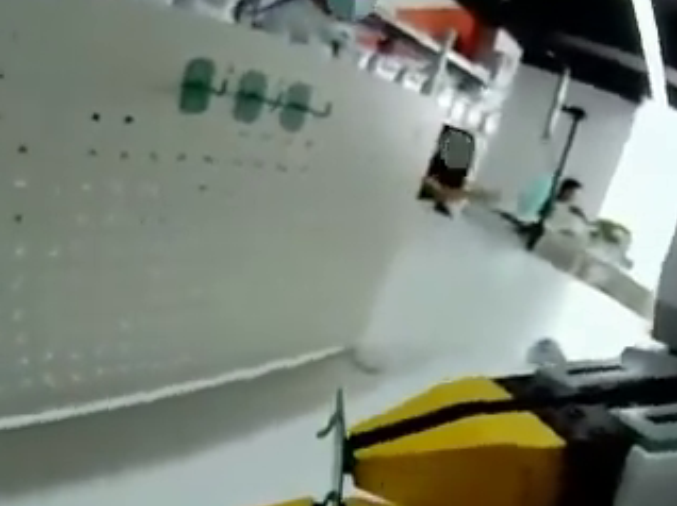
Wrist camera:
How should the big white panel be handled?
Hold it by its edges, don't bend it
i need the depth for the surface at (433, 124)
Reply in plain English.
Around 21.9 inches.
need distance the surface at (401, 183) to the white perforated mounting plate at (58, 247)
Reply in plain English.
Around 15.9 inches, point to point.
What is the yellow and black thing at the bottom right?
A gripper finger
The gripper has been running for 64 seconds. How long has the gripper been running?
It has been running for 64 seconds.
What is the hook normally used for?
Hanging things up
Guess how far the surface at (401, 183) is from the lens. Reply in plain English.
About 22.3 inches.
